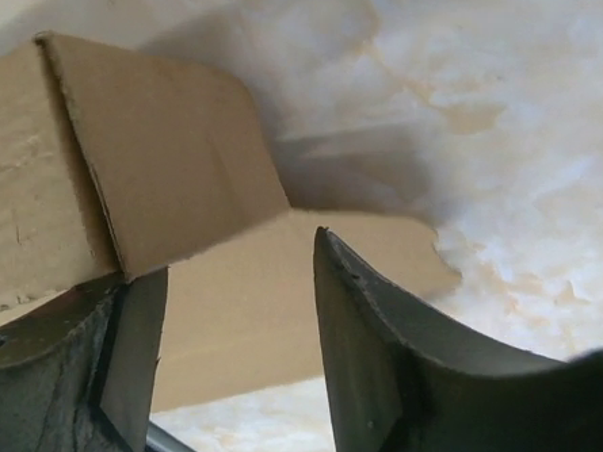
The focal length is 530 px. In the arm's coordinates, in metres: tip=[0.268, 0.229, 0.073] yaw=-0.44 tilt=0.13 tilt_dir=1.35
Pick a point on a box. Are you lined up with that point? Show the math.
Box: at (84, 160)
Going straight down, the gripper lands at: (243, 205)
Offset right in the picture: about -0.030 m
Offset up in the picture: about 0.047 m
Picture right, in the arm's axes = (cos(yaw), sin(yaw)) = (cos(-0.44), sin(-0.44)) = (0.905, -0.426)
Picture up, in the arm's axes = (-sin(yaw), cos(yaw)) = (0.426, 0.905)
Move = offset right * picture right + offset up * picture up = -0.030 * (0.905, -0.426) + 0.047 * (0.426, 0.905) = (-0.007, 0.055) m
Goal = tip + move = (0.268, 0.229) + (-0.007, 0.055) = (0.261, 0.284) m
Length of the move = sqrt((-0.007)^2 + 0.055^2) = 0.055 m
Lined up (within 0.02 m)? 0.055 >= 0.02, so no
